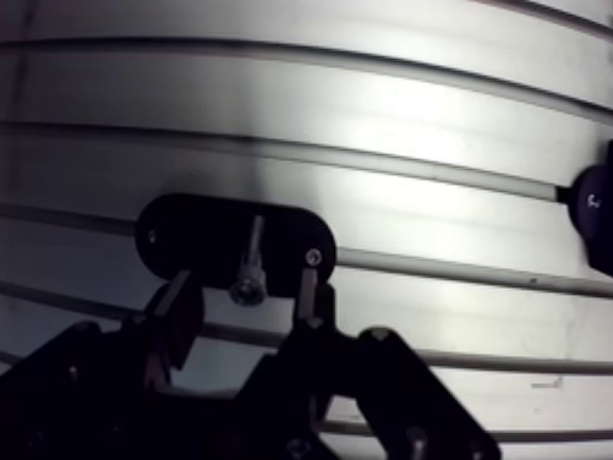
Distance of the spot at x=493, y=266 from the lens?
~23.5 centimetres

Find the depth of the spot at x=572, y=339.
~23.8 centimetres

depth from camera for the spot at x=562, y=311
~23.6 centimetres

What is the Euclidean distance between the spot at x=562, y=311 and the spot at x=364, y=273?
~11.8 centimetres

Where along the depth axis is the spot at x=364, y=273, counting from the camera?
~24.0 centimetres

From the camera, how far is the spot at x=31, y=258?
~25.0 centimetres

